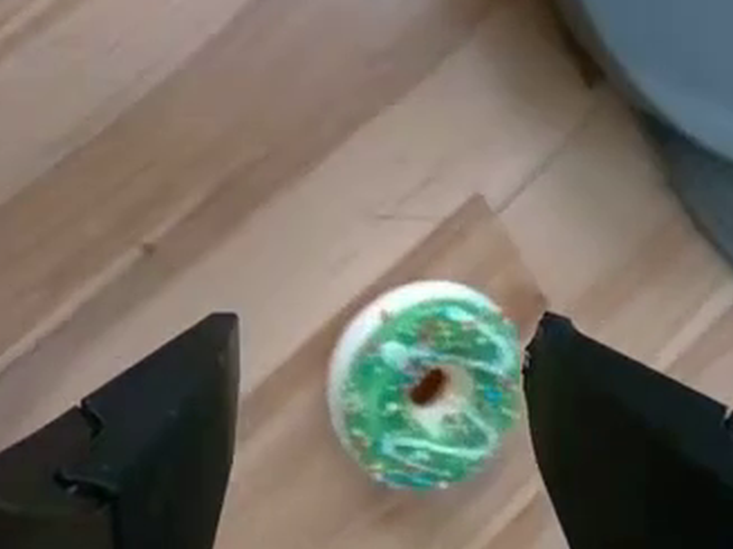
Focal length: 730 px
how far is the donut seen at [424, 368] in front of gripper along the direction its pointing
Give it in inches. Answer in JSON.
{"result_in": 1.7}
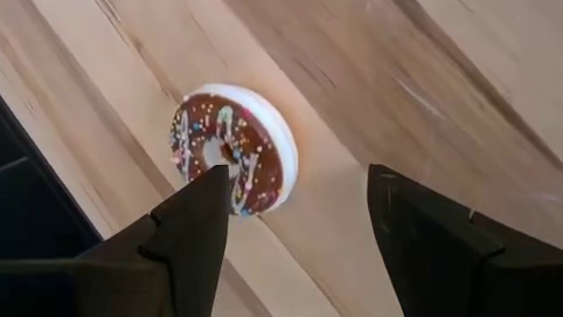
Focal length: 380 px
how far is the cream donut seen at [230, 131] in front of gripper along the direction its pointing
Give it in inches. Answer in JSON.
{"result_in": 0.7}
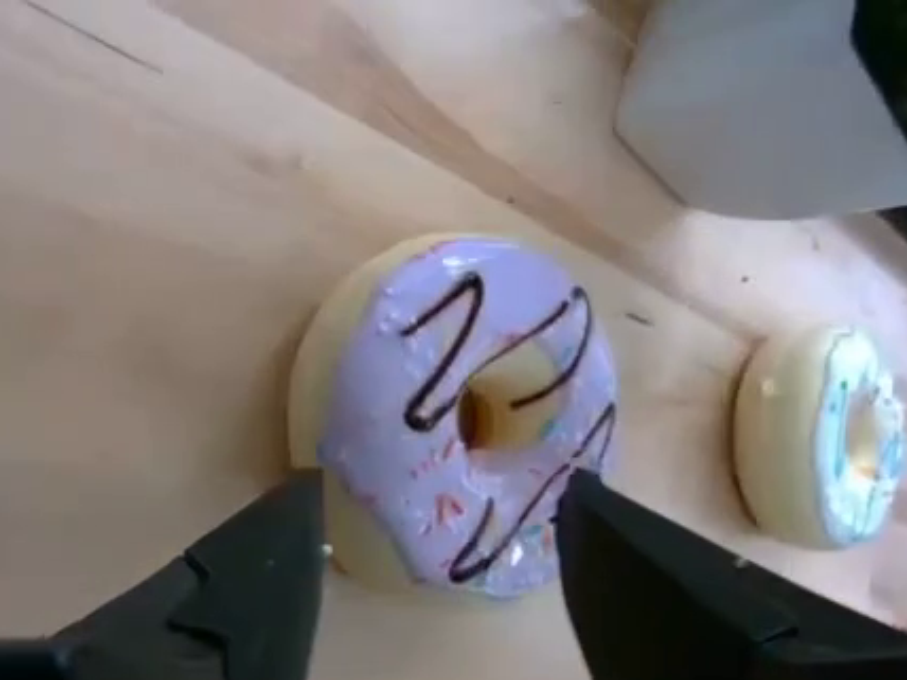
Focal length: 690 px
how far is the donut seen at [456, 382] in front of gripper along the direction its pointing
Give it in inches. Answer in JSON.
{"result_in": 1.1}
